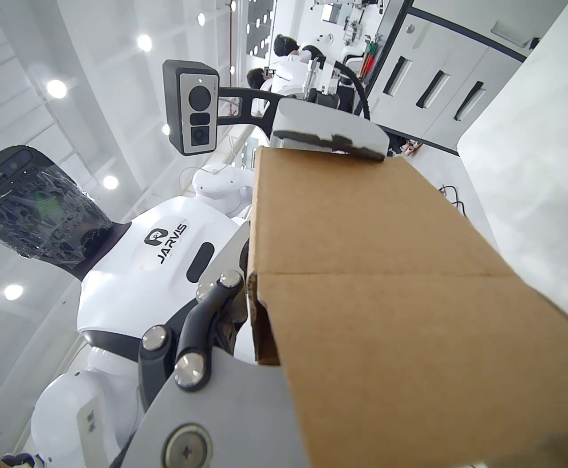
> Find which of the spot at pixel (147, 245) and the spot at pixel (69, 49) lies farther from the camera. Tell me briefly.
The spot at pixel (69, 49), it's more distant.
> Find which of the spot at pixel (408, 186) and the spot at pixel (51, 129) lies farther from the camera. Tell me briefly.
The spot at pixel (51, 129), it's more distant.
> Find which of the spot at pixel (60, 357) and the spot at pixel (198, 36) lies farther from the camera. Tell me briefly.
The spot at pixel (198, 36), it's more distant.
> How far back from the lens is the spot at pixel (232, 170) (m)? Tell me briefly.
Close to 0.52m.
